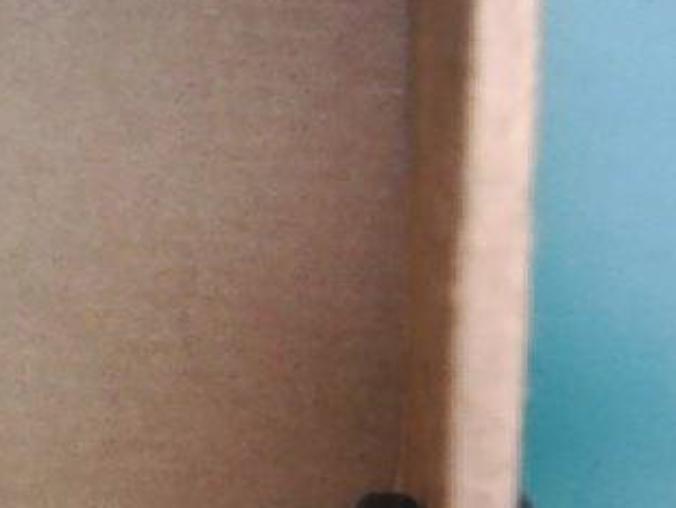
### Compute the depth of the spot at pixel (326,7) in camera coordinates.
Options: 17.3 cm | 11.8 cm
17.3 cm

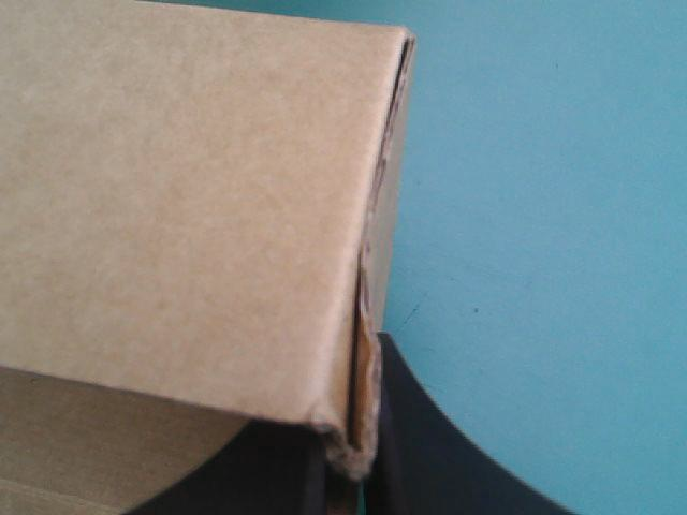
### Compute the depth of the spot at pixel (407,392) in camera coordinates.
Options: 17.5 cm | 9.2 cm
9.2 cm

